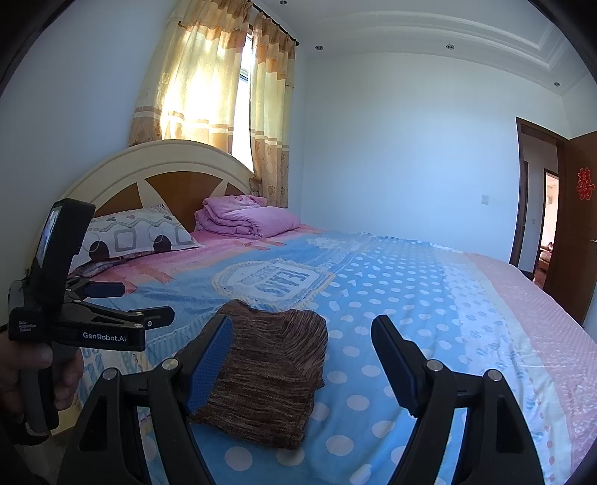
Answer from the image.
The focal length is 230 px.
Query: How far is it from the garment at [269, 373] over to the spot at [344, 325]?
Result: The estimated distance from the spot at [344, 325] to the garment at [269, 373] is 20.9 centimetres.
Query: What's the range from the camera to the garment at [269, 373]?
Result: The garment at [269, 373] has a depth from the camera of 25.0 centimetres.
Query: How far away does the spot at [182, 188] sit from the point where this was shot?
Result: The z-distance from the camera to the spot at [182, 188] is 109.8 centimetres.
Query: Quick check: how far is the spot at [182, 188] from the spot at [343, 391]?
Result: The straight-line distance between the spot at [182, 188] and the spot at [343, 391] is 123.1 centimetres.
Query: Tell me the distance from the viewpoint to the spot at [343, 391].
Result: The camera sees the spot at [343, 391] at a depth of 25.7 centimetres.
Query: What's the 3D distance the spot at [140, 138] to the spot at [235, 129]?
Result: Measured in 3D, the distance from the spot at [140, 138] to the spot at [235, 129] is 71.4 centimetres.
Query: Estimate the camera's range to the spot at [235, 129].
Result: Judging by eye, the spot at [235, 129] is 135.8 centimetres from the camera.
